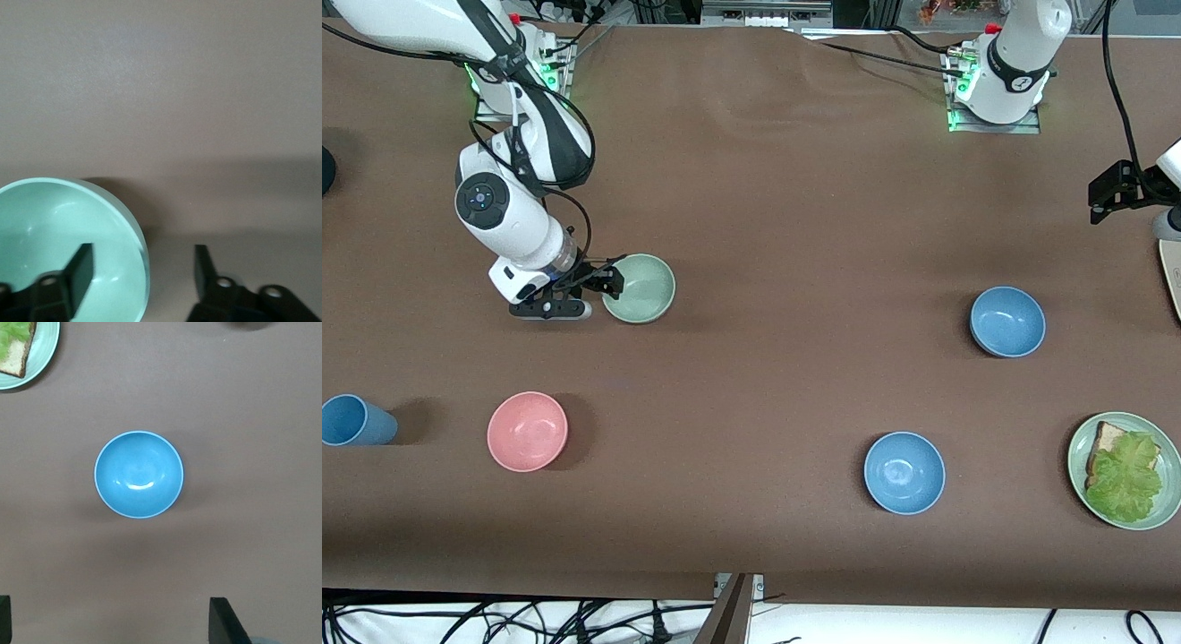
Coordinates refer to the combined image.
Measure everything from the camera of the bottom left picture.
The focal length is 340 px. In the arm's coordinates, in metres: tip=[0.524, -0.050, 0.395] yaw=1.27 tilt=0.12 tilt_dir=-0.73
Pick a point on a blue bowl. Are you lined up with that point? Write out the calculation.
Blue bowl: at (139, 474)
Going straight down, the gripper lands at: (138, 469)
Offset right in the picture ~ 0.000 m
Offset up in the picture ~ -0.008 m
Picture right, in the arm's axes = (cos(yaw), sin(yaw)) = (cos(1.27), sin(1.27)) = (0.296, 0.955)
Picture up, in the arm's axes = (-sin(yaw), cos(yaw)) = (-0.955, 0.296)
Move = offset right * picture right + offset up * picture up = 0.000 * (0.296, 0.955) + (-0.008) * (-0.955, 0.296) = (0.008, -0.002) m
Goal = tip + move = (0.524, -0.050) + (0.008, -0.002) = (0.532, -0.052) m
Length of the move = sqrt(0.008**2 + (-0.002)**2) = 0.008 m
Lined up (within 0.02 m)? 0.008 < 0.02, so yes
